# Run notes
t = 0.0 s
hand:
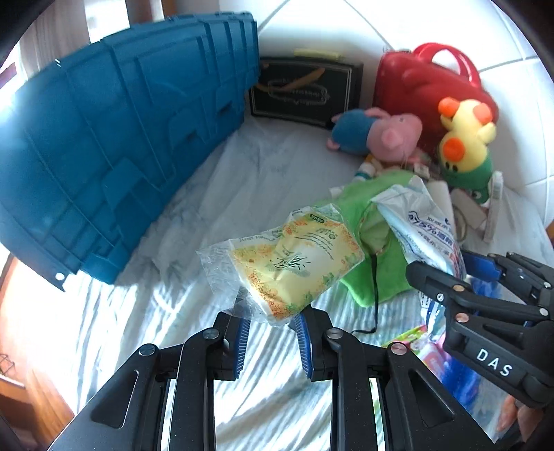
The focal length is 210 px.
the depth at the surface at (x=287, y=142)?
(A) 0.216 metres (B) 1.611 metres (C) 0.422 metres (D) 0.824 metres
C
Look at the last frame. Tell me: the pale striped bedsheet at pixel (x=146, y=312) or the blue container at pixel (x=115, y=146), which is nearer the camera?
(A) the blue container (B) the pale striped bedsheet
A
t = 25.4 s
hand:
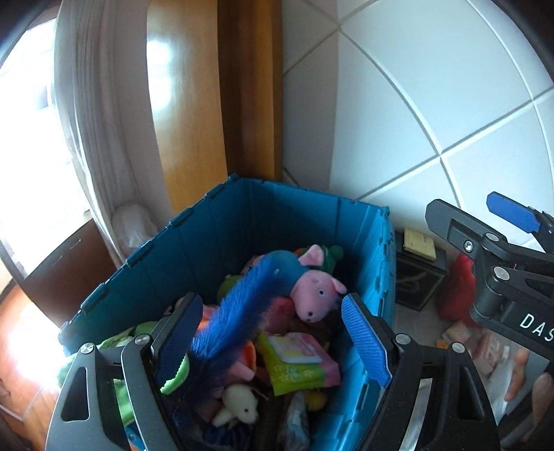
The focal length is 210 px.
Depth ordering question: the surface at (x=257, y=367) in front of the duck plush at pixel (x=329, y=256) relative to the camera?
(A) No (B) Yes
B
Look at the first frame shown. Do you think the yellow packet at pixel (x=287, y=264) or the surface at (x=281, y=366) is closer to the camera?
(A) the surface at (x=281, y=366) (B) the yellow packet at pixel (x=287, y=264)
B
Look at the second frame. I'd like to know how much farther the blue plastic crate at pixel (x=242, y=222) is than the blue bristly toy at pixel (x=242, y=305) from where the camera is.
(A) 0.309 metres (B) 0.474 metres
A
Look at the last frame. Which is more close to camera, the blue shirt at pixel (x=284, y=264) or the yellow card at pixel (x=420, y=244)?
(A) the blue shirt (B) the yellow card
A
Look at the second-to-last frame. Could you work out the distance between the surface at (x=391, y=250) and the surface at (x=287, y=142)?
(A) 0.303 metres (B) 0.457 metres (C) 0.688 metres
A
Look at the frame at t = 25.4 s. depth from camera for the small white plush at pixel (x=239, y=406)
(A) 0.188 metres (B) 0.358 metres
A
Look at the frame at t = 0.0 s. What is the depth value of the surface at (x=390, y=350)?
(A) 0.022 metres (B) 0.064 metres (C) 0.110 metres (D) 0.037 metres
B
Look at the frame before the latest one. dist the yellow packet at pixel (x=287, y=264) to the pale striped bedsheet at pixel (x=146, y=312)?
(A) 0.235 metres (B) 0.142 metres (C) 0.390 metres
A
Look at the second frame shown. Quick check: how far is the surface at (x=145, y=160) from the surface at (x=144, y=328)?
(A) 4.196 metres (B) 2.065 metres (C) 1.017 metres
C
